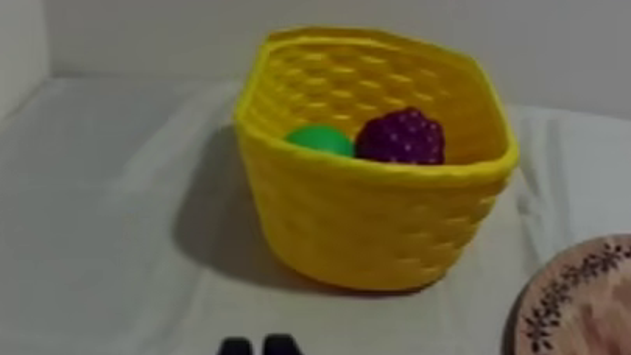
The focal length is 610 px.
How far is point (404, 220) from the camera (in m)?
0.352
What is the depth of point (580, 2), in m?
0.573
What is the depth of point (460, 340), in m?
0.362
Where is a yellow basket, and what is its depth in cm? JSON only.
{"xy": [368, 221], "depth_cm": 35.5}
